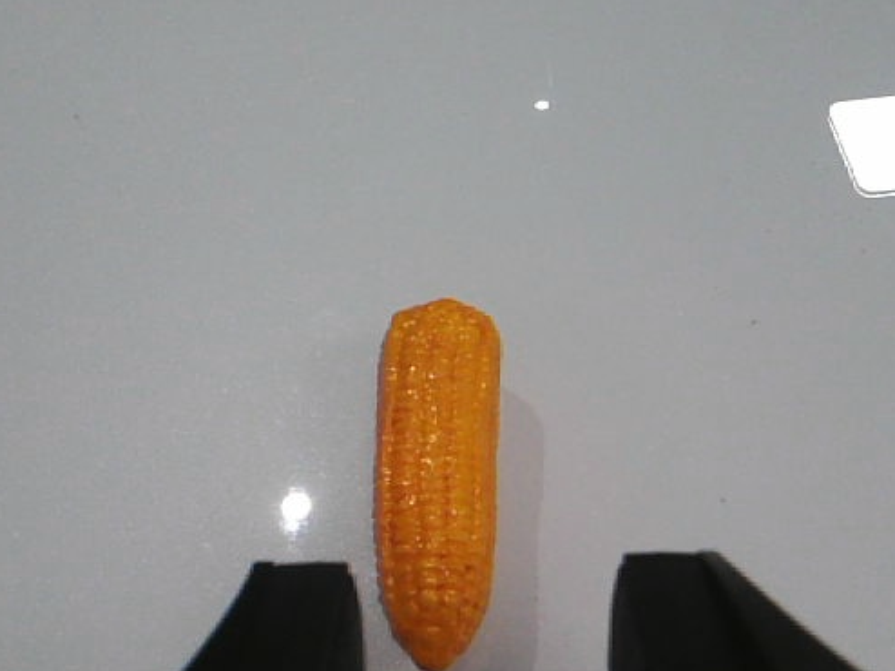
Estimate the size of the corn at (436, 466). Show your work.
Actual span ≈ 13.3 cm
Edges: (430, 670), (441, 300)
Apparent span = √((441 - 430)² + (670 - 300)²) = 370 px
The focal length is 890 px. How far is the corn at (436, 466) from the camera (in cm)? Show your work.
Distance from the camera = focal length · actual span / apparent span = 890 · 13.3 / 370 = 32.0 cm
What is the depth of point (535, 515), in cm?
32.7
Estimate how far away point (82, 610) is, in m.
0.322
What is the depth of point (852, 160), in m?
0.417
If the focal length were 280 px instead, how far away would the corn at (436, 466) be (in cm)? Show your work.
Distance from the camera = focal length · actual span / apparent span = 280 · 13.3 / 370 = 10.1 cm
